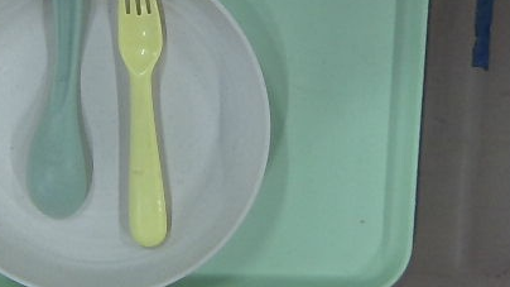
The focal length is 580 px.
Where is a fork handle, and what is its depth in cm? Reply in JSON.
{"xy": [145, 194], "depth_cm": 29.9}
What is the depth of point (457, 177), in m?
0.309
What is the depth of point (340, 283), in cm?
31.5
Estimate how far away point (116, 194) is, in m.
0.307
